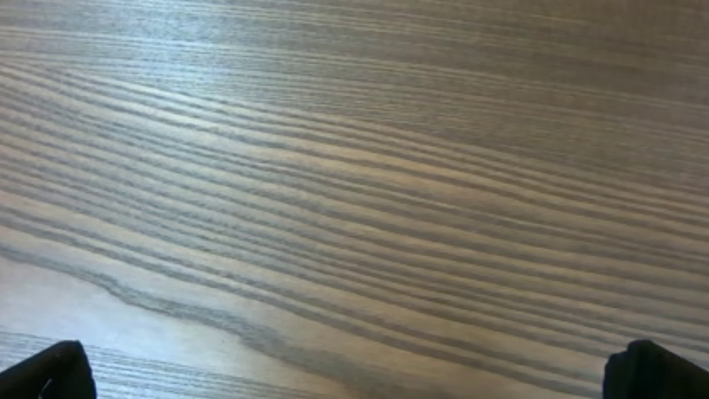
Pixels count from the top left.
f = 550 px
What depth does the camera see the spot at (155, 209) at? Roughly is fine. The depth of the spot at (155, 209) is 0.31 meters.
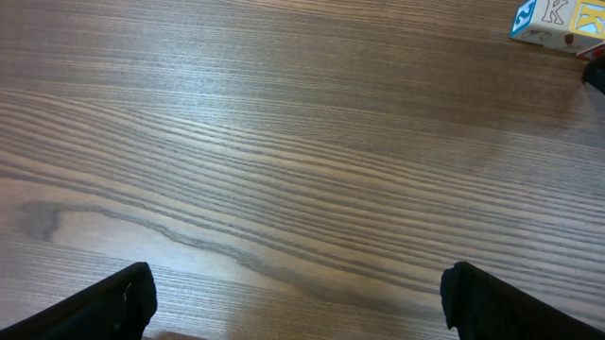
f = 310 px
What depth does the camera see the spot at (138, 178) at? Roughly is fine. The depth of the spot at (138, 178) is 0.31 meters.
